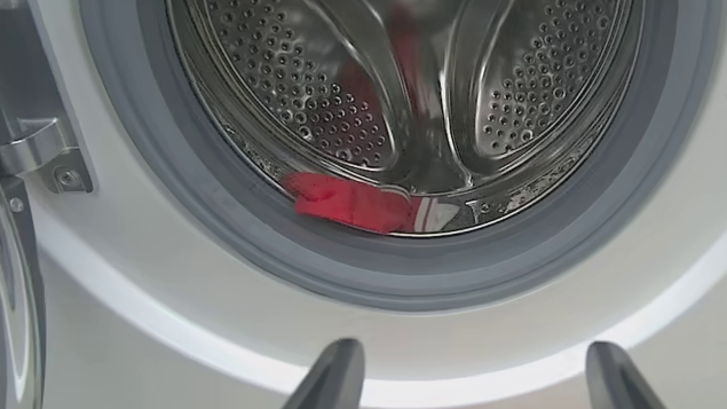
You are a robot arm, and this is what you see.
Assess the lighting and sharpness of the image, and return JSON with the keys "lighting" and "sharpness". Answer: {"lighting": "bright enough to see clearly", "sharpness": "slightly soft"}
Estimate the camera's range to the red cloth at pixel column 348, row 203. (Unit: millimeters) Answer: 396 mm
Measure the red cloth at pixel column 348, row 203 to the surface at column 486, row 366, straight line. (Unit: millimeters) Answer: 147 mm
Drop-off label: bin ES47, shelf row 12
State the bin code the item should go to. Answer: Bin ES47
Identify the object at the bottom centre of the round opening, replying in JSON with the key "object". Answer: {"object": "red piece of fabric with a white striped end"}
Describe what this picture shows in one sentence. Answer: A gripper is in front of an open white front-loading washing machine, with a red and white piece of fabric lying at the bottom of its metal drum opening.
